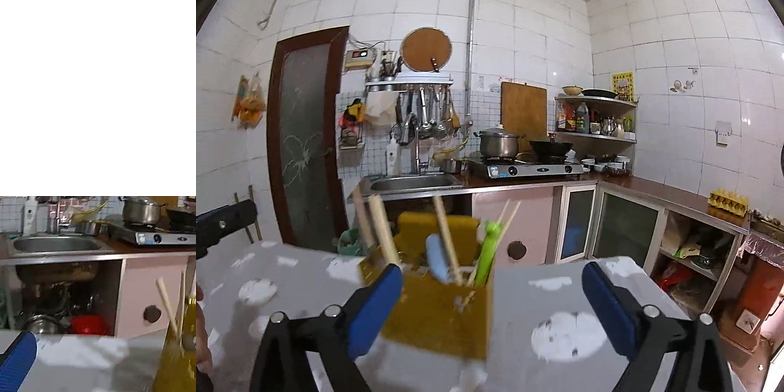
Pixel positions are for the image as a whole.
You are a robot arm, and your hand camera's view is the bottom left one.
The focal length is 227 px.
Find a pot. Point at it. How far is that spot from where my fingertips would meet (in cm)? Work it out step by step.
Where the fingertips would meet: pixel (127, 328), depth ≈ 13.1 cm
Pot: pixel (141, 210), depth ≈ 132.1 cm
Forward = object depth - fingertip depth = 132.1 - 13.1 = 119.0 cm
Right of the fingertips ≈ 8.0 cm
Down from the fingertips ≈ -38.5 cm
Total distance = sqrt(forward^2 + right^2 + down^2) = sqrt(119.0^2 + 8.0^2 + (-38.5)^2) = 125.3 cm
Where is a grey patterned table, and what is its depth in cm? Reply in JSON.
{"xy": [69, 387], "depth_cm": 30.8}
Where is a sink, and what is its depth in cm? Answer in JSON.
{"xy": [59, 245], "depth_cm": 115.2}
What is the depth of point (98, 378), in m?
0.34
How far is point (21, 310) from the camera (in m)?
1.46
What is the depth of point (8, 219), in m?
1.27
